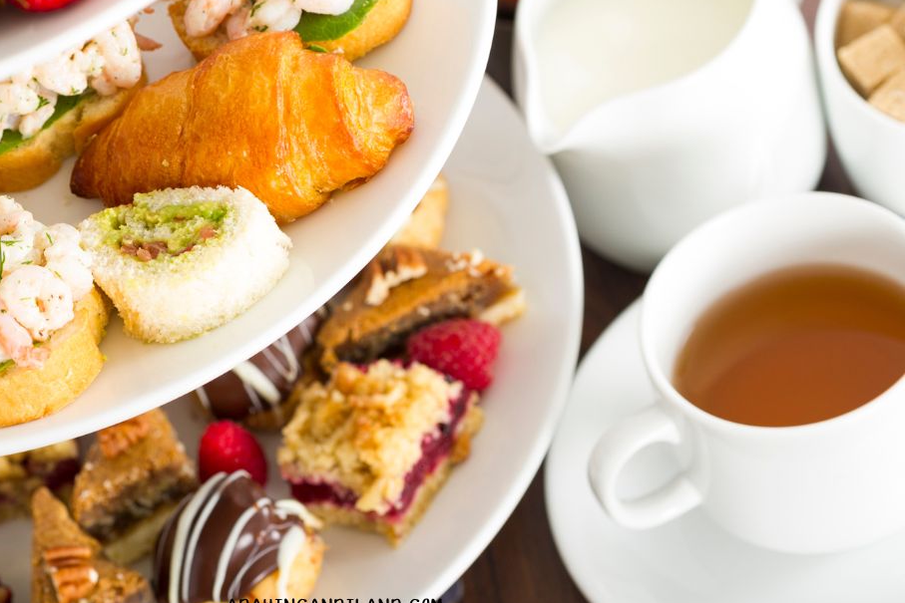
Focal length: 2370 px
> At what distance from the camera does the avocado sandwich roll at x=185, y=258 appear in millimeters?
about 536 millimeters
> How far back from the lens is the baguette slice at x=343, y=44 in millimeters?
about 576 millimeters
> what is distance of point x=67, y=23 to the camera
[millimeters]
about 478 millimeters
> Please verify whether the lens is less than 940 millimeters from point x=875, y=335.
yes
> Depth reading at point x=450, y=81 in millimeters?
about 561 millimeters
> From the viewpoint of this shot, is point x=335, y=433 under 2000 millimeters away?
yes
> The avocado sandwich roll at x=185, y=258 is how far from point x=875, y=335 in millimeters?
about 215 millimeters
